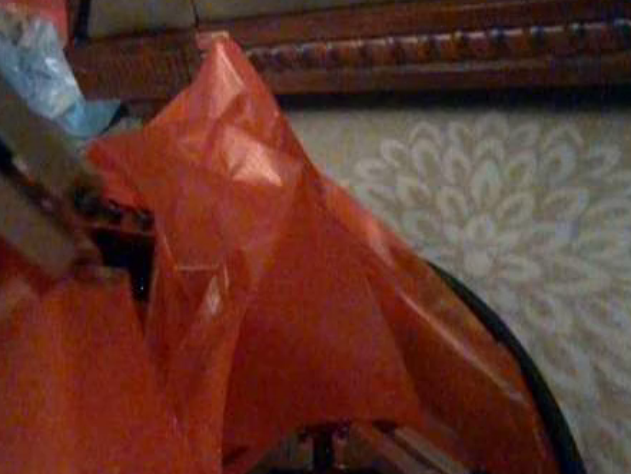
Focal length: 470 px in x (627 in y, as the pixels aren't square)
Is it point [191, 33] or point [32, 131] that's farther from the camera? point [191, 33]
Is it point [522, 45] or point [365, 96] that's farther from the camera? point [365, 96]
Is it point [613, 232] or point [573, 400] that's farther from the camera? point [613, 232]
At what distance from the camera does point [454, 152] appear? 66.4 centimeters
